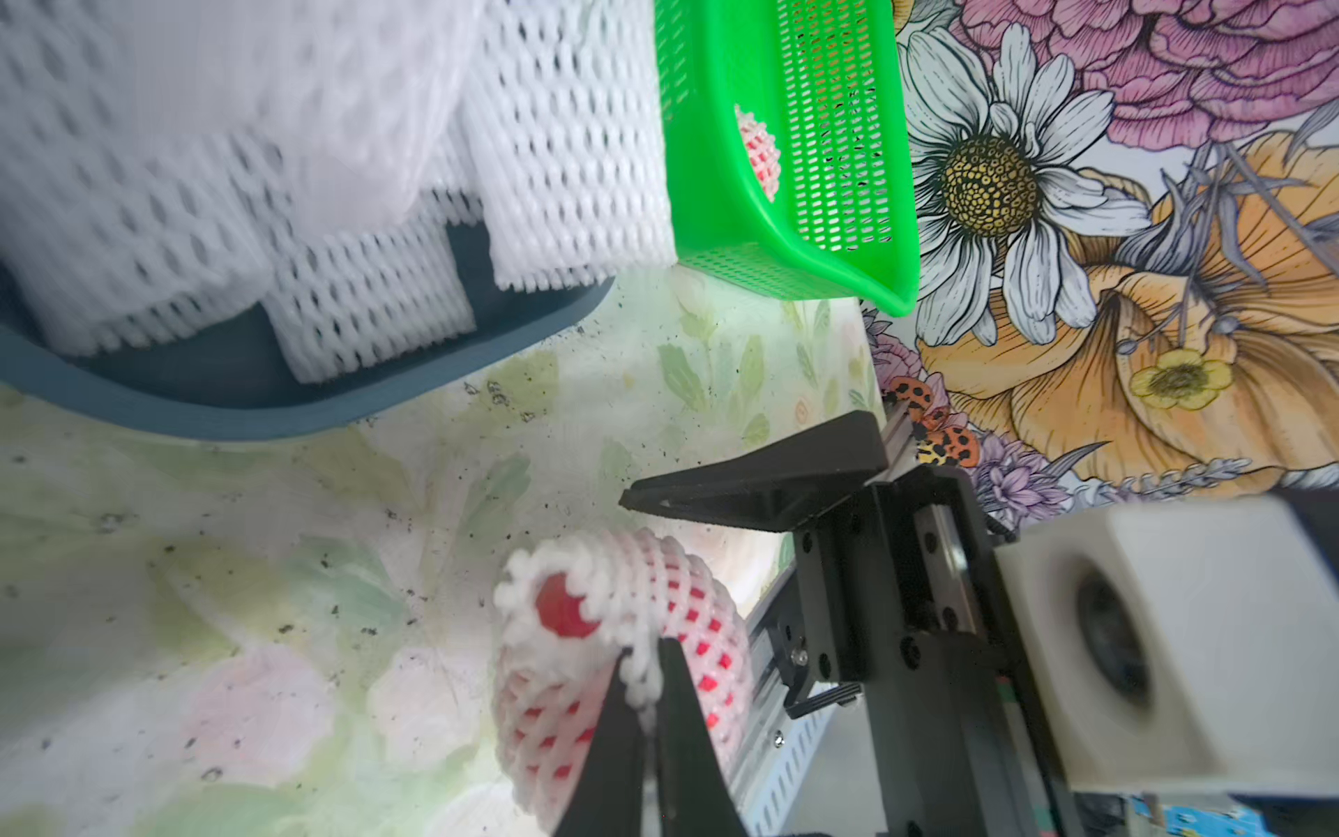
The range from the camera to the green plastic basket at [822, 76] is 40 centimeters.
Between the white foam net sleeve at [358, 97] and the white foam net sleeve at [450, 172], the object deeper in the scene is the white foam net sleeve at [450, 172].
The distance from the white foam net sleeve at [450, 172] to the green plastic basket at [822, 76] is 39 centimeters.
